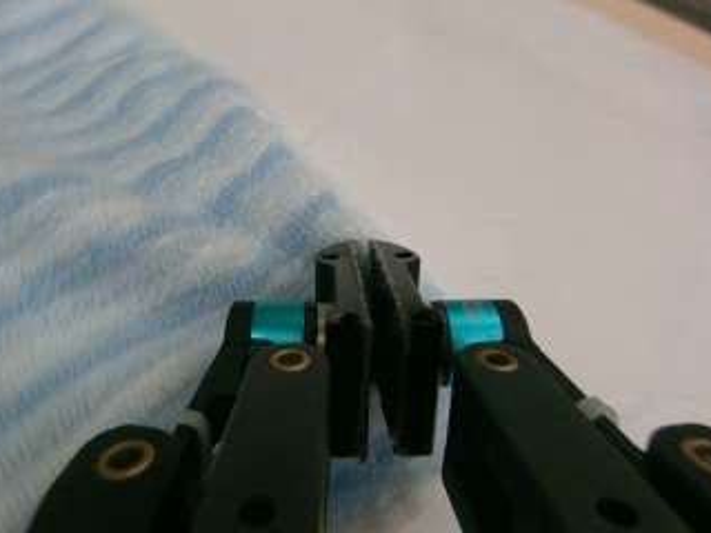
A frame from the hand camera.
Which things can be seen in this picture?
A black gripper with teal parts, a blue and white striped cloth, and a pale surface are in view.

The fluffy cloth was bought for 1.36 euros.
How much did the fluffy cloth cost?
The fluffy cloth cost 1.36 euros.

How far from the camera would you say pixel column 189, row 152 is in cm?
15.9

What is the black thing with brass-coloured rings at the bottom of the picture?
A robotic gripper

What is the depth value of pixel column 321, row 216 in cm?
15.7

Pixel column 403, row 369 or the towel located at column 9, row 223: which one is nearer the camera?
pixel column 403, row 369

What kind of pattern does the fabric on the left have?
Wavy blue and white stripes

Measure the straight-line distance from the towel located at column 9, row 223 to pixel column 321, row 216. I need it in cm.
9.4

